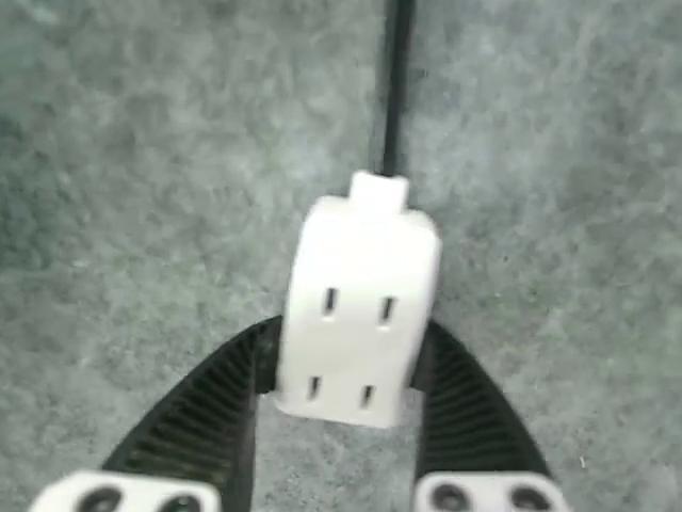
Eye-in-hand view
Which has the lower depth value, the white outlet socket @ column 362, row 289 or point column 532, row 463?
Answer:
Should be point column 532, row 463.
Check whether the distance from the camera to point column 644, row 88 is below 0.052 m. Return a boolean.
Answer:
false
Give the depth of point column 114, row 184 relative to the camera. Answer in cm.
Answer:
Roughly 11.1 cm from the viewpoint.
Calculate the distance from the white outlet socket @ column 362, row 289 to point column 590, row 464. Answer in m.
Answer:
That's roughly 0.096 m.
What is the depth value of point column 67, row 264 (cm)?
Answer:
Close to 11.9 cm.
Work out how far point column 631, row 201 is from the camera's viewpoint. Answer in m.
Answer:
Its depth is about 0.112 m.
